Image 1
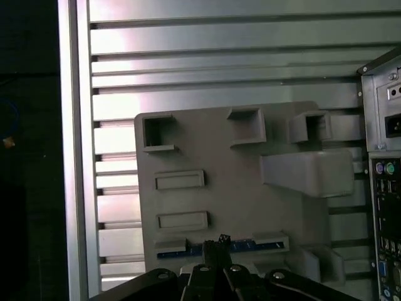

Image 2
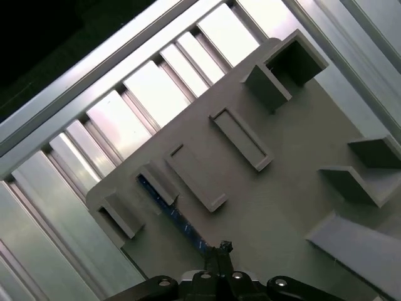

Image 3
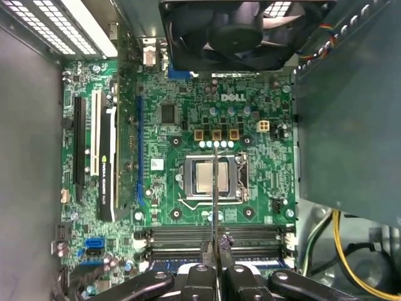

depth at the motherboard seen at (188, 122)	26 cm
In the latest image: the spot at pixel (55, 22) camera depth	20 cm
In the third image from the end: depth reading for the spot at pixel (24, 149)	110 cm
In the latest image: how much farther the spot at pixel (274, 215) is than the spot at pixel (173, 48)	8 cm
